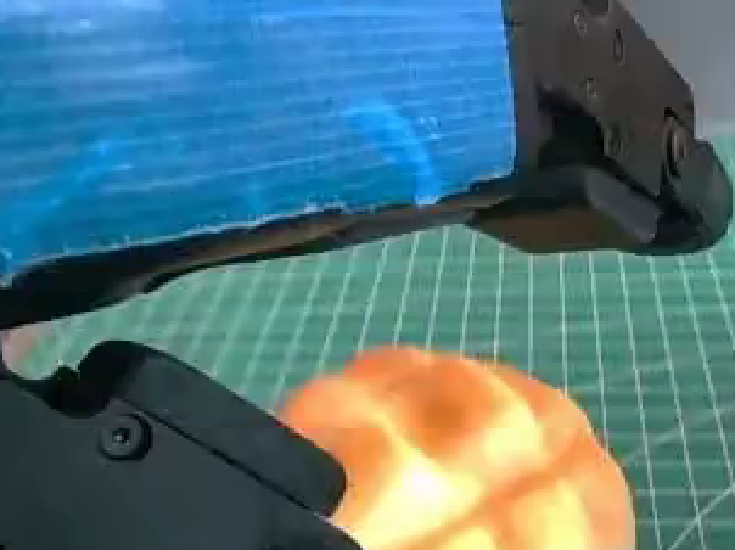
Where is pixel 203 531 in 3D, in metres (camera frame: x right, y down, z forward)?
(-0.015, 0.023, 0.087)

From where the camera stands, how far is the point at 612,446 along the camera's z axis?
228 millimetres

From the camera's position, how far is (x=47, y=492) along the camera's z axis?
3.17 inches

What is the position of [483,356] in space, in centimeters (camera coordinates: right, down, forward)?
(3.2, 2.3, 26.6)

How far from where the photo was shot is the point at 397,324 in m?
0.284

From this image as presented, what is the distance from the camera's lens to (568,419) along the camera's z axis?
177 mm

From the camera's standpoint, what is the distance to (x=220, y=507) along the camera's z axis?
0.088 metres

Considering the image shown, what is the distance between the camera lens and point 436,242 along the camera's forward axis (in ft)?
1.065

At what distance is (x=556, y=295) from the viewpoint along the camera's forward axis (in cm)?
28.9

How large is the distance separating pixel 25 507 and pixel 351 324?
0.681 ft

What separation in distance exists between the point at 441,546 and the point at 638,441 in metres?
0.094

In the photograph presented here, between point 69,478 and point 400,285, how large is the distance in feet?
0.737

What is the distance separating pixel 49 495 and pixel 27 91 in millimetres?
35

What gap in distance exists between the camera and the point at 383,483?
0.158m

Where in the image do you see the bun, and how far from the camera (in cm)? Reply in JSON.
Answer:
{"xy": [470, 512], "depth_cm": 15.6}
